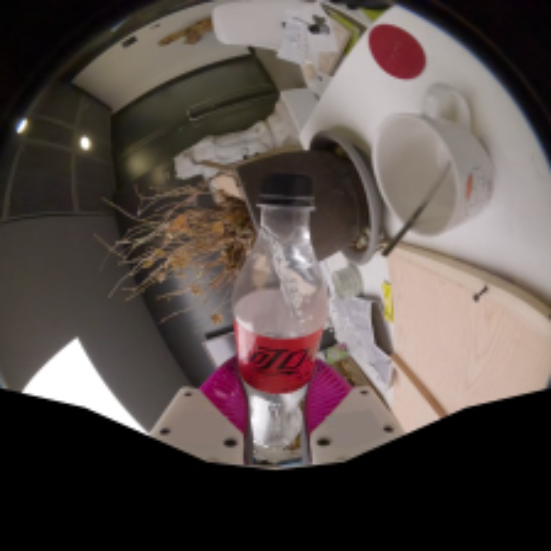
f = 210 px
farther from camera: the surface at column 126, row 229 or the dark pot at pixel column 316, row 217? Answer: surface at column 126, row 229
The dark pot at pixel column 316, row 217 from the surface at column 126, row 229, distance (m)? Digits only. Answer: 2.87
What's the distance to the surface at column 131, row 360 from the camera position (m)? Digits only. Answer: 1.76
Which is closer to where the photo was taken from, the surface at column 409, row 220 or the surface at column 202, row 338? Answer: surface at column 409, row 220
